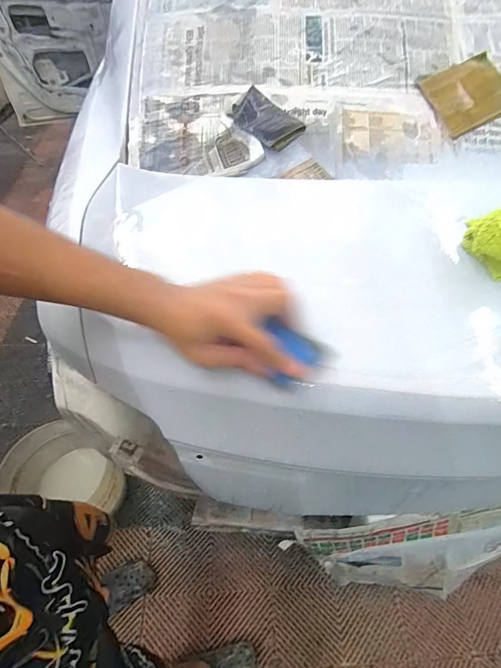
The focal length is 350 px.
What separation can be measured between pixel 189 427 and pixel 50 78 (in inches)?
102.71

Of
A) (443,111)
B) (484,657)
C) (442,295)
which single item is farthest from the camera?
(484,657)

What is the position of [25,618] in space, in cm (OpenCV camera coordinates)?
(-18.7, 23.8, 28.7)

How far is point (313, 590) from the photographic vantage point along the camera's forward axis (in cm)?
106.4

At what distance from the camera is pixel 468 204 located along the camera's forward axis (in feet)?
1.645

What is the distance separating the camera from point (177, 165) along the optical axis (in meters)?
0.566

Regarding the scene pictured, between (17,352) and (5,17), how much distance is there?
1.744 m

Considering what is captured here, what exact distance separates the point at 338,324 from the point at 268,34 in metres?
0.527

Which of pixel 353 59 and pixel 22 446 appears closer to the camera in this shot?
pixel 353 59

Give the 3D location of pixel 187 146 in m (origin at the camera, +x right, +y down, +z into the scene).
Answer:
(-0.098, -0.293, 0.570)

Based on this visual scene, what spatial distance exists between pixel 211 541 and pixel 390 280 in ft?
3.613

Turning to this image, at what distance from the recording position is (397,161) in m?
0.545

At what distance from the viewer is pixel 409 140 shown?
55.2 cm

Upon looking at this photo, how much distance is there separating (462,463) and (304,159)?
1.554 ft

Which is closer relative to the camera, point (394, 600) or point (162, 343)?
point (162, 343)

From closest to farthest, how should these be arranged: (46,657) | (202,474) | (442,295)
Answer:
(46,657)
(442,295)
(202,474)

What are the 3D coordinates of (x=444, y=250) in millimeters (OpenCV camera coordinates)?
(257, -108, 458)

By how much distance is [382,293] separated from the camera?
427 millimetres

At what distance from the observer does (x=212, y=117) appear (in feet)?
1.885

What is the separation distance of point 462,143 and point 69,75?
8.068 ft

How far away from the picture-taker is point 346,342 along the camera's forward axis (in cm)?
38.1

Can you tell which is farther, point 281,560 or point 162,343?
point 281,560

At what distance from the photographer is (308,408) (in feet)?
1.180
